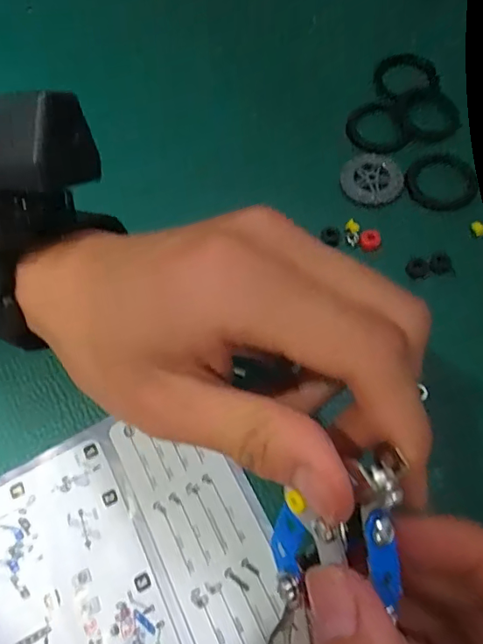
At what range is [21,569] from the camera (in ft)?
0.667

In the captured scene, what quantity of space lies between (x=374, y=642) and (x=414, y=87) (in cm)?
29.8

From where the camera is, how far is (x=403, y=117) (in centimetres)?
29.3

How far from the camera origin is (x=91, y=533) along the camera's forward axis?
0.680 feet

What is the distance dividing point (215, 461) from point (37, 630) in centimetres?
9.4

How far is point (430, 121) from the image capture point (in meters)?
0.291

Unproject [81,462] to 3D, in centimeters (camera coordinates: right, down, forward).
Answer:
(-7.1, 6.3, 21.9)

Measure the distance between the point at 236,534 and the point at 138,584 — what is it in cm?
4.3

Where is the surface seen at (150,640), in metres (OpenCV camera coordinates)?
(-0.035, 0.122, 0.188)

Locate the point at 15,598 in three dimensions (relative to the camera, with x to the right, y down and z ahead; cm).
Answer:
(-9.2, 11.2, 19.9)

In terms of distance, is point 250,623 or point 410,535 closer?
point 410,535

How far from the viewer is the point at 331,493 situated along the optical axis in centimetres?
11.7

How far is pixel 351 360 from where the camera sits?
12.1cm

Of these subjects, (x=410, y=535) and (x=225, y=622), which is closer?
(x=410, y=535)

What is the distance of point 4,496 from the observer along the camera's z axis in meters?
0.215

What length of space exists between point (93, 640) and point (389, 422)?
0.497 ft

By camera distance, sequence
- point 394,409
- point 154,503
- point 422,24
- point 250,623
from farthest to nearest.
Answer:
point 422,24 > point 154,503 > point 250,623 > point 394,409

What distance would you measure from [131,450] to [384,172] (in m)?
0.197

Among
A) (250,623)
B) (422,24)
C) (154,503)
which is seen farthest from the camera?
(422,24)

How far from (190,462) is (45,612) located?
0.262 feet

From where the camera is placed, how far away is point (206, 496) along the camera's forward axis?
0.211 metres

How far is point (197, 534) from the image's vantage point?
205 millimetres

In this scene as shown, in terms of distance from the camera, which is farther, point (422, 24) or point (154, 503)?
point (422, 24)
